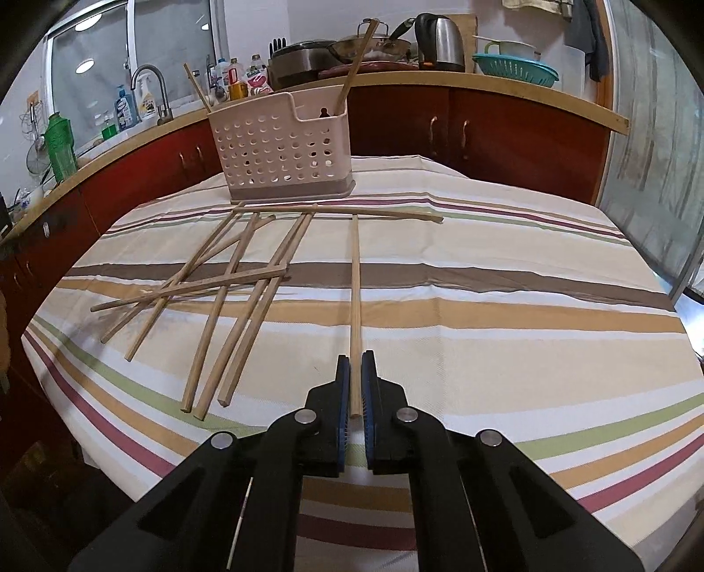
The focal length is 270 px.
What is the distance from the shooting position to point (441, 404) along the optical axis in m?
0.129

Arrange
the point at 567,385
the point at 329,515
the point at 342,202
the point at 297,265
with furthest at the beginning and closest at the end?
1. the point at 342,202
2. the point at 297,265
3. the point at 567,385
4. the point at 329,515

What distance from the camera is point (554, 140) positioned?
0.376 m

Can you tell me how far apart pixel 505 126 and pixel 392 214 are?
1.428 ft

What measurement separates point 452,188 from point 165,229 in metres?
0.425

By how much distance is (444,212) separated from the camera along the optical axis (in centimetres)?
27.7

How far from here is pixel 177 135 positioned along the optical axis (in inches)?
24.52

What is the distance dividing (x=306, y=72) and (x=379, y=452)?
123.4 centimetres

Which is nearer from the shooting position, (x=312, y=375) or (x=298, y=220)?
(x=312, y=375)

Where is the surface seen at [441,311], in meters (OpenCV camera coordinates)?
(0.059, 0.010, 0.175)

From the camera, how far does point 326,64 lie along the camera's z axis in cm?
81.6

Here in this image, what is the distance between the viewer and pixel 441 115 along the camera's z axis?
51.5 centimetres

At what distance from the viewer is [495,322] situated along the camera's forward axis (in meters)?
0.163

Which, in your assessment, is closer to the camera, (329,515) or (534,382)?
(329,515)

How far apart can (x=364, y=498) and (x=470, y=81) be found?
2.237 ft

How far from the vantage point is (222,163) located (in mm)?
317

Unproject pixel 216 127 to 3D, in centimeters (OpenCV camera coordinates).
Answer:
(-18.4, -22.4, 27.4)
